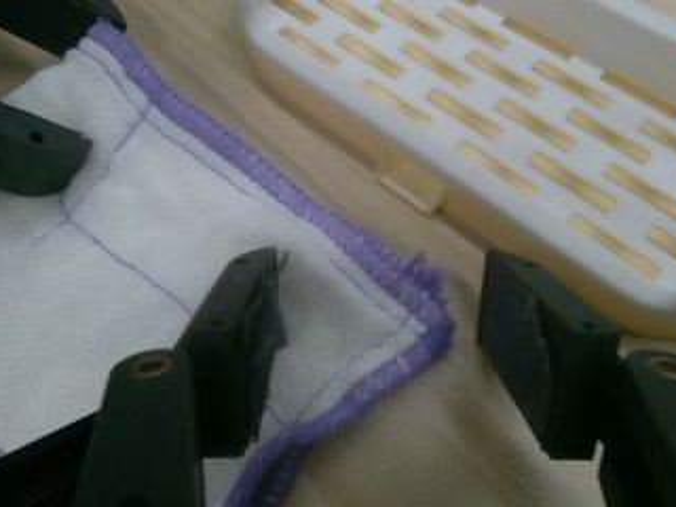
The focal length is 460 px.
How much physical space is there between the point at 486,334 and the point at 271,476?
0.06 metres

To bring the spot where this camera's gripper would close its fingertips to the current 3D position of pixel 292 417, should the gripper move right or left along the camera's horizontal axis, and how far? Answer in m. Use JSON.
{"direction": "left", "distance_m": 0.019}

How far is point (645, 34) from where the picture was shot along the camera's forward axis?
0.377 feet

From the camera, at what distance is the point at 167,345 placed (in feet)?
0.31

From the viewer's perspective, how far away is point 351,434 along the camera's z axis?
0.10 metres

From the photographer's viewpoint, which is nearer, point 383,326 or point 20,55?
point 383,326

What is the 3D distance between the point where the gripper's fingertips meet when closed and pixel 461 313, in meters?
0.02

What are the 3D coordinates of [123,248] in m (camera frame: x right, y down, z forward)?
(-0.048, -0.001, 0.102)

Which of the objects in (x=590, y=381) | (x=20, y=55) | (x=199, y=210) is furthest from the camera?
(x=20, y=55)

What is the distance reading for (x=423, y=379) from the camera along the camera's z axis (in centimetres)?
10.7

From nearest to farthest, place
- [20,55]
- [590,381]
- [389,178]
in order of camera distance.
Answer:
1. [590,381]
2. [389,178]
3. [20,55]

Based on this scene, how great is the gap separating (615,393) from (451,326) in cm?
4.7

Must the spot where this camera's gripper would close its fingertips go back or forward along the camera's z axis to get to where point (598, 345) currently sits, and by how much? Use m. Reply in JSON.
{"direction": "back", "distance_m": 0.047}

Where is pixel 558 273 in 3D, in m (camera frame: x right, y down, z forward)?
(0.052, 0.005, 0.108)

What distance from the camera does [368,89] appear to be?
0.406ft

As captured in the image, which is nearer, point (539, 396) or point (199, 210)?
point (539, 396)

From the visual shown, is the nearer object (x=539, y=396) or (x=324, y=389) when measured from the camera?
(x=539, y=396)

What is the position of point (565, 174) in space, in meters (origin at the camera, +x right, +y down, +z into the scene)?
(0.056, -0.019, 0.112)

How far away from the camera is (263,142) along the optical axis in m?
0.13

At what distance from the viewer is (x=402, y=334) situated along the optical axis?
0.11 meters

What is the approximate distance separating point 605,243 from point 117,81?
12.4cm

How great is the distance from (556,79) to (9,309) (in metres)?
0.15

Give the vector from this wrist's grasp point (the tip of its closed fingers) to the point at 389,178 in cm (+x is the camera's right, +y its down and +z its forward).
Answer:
(0.6, -2.9, 1.2)

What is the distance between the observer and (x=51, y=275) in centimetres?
10.4

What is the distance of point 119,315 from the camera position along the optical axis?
9.6 centimetres

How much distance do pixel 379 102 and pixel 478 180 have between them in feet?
0.11
